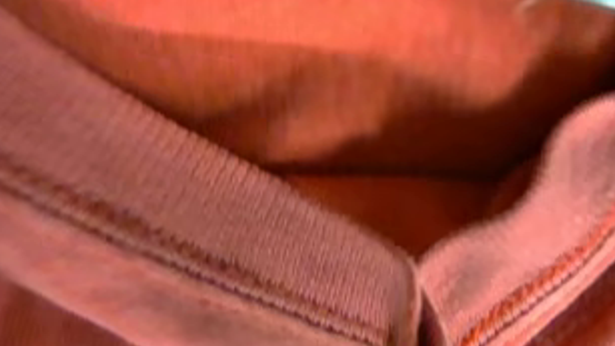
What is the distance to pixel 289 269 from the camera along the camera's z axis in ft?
0.470

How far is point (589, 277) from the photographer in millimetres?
158

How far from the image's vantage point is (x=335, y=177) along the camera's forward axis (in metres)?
0.159

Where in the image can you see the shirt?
(425, 343)

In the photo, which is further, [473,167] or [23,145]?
[473,167]

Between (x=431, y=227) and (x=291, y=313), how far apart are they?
38 millimetres

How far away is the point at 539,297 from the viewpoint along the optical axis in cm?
15.7

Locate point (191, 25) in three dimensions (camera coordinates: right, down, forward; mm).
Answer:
(-24, -31, 143)

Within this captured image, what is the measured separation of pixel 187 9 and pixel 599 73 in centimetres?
9.6

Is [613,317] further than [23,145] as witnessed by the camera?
Yes

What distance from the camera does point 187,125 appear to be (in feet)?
0.500

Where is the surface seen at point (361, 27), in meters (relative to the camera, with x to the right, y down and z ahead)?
(0.012, -0.032, 0.144)

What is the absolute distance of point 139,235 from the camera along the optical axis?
5.60 inches

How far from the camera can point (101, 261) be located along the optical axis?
0.146m

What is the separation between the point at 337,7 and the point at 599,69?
65 mm

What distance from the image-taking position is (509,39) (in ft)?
0.478

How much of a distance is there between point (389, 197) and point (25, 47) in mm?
82
